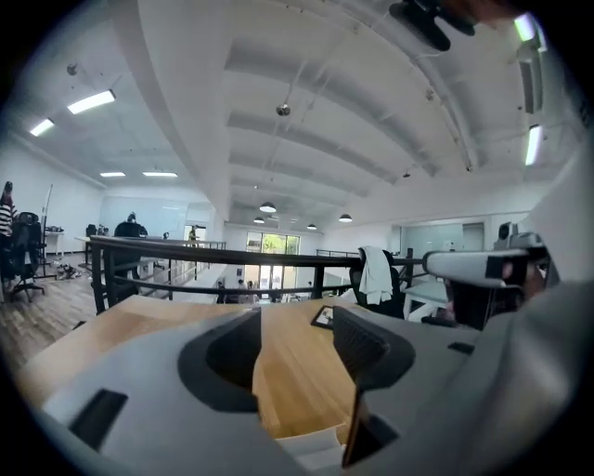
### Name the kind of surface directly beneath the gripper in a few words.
A light wooden tabletop

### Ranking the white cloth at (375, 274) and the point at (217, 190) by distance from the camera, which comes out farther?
The point at (217, 190) is farther.

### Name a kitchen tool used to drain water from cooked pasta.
A colander

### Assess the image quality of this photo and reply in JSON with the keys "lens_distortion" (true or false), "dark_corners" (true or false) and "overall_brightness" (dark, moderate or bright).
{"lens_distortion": true, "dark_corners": true, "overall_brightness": "moderate"}

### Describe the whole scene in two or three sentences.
A wide-angle view from a gripper looks over a wooden table towards a dark railing in a large white indoor space with a high, ribbed ceiling. A white cloth hangs over a dark chair to the right of centre, and more chairs stand on the wood-look floor to the left. Bright windows with greenery outside can be seen in the distance.

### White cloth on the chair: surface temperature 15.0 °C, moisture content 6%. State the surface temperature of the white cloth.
The white cloth's surface temperature is 15.0 °C.

